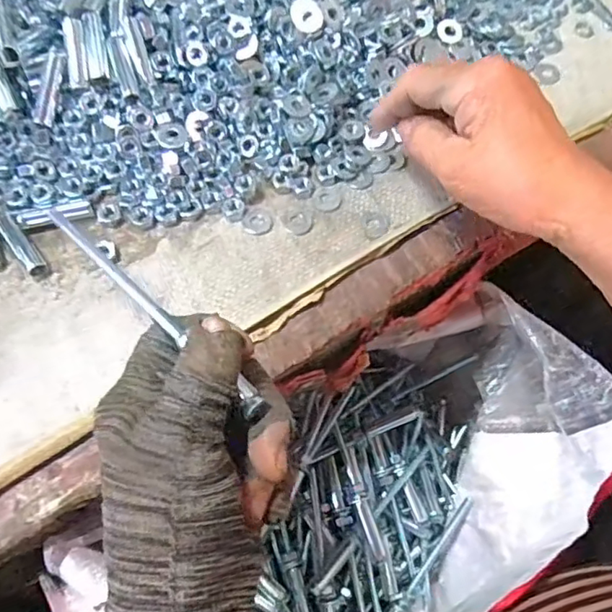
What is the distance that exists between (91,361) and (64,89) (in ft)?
0.55

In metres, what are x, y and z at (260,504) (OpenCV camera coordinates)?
(-0.020, 0.086, 0.247)

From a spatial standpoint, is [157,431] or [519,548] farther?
[519,548]

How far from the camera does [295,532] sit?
46.6 cm

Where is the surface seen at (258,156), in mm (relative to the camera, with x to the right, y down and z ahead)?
(-31, -96, 367)

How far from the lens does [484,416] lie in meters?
0.44

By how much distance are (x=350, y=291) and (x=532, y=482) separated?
0.21 m

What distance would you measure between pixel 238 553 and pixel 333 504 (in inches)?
9.99

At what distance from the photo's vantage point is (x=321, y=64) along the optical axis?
378 mm

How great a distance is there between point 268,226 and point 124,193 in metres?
0.09

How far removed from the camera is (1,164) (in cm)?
35.0

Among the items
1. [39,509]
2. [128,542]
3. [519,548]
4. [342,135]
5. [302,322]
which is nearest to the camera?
[128,542]

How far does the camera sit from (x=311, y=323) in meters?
0.34

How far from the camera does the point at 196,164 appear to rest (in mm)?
359

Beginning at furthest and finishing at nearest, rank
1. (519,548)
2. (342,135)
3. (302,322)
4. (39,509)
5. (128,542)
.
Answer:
(519,548) → (342,135) → (302,322) → (39,509) → (128,542)

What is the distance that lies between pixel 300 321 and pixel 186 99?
0.522ft

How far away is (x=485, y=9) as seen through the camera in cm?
42.8

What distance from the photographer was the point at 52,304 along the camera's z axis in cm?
33.5

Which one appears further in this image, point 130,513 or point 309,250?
point 309,250

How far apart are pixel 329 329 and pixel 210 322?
4.48 inches

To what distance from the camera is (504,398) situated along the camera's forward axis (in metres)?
0.44

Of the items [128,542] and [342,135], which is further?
[342,135]

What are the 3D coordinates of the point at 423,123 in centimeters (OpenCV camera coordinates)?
(6.6, -10.2, 32.3)
